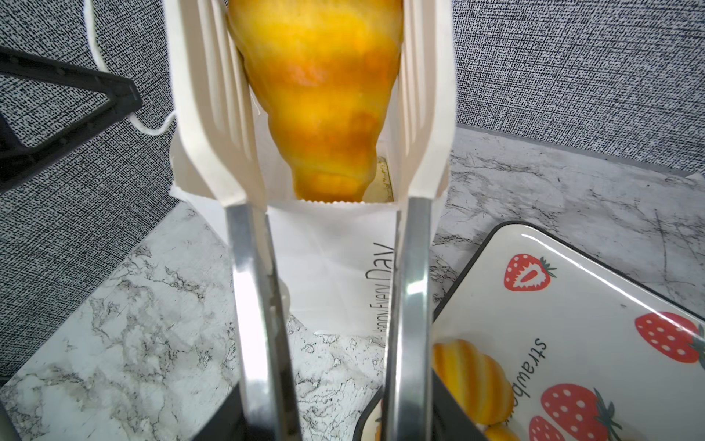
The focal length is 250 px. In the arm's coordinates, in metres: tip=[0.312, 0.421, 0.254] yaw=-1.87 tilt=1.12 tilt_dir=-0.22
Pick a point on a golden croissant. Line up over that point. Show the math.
Golden croissant: pixel (320, 107)
Going straight down, the gripper lands at: (371, 391)
Offset right in the image: about 0.003 m
Offset up in the image: about 0.065 m
Image right, in the arm's axes = (cos(yaw), sin(yaw)) = (cos(-1.87), sin(-1.87)) = (-0.295, -0.956)
Image up, in the arm's axes = (-sin(yaw), cos(yaw)) = (0.956, -0.295)
Move = offset right * image right + offset up * image up = 0.003 * (-0.295, -0.956) + 0.065 * (0.956, -0.295) = (0.061, -0.022) m
Target = tip + move = (0.312, 0.421) + (0.061, -0.022) = (0.373, 0.399) m
Length of the move = sqrt(0.061^2 + (-0.022)^2) = 0.065 m
Lined up before moving (within 0.02 m)? 0.065 >= 0.02, so no
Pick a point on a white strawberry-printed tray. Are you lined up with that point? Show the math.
White strawberry-printed tray: pixel (591, 305)
Going straight down, the gripper lands at: (371, 391)
Offset right in the image: about 0.266 m
Offset up in the image: about 0.076 m
Image right, in the arm's axes = (cos(yaw), sin(yaw)) = (cos(-1.87), sin(-1.87)) = (-0.295, -0.956)
Image up, in the arm's axes = (-sin(yaw), cos(yaw)) = (0.956, -0.295)
Move = offset right * image right + offset up * image up = 0.266 * (-0.295, -0.956) + 0.076 * (0.956, -0.295) = (-0.006, -0.277) m
Target = tip + move = (0.312, 0.421) + (-0.006, -0.277) = (0.306, 0.144) m
Length of the move = sqrt((-0.006)^2 + (-0.277)^2) = 0.277 m
Lined up (within 0.02 m)? 0.277 >= 0.02, so no
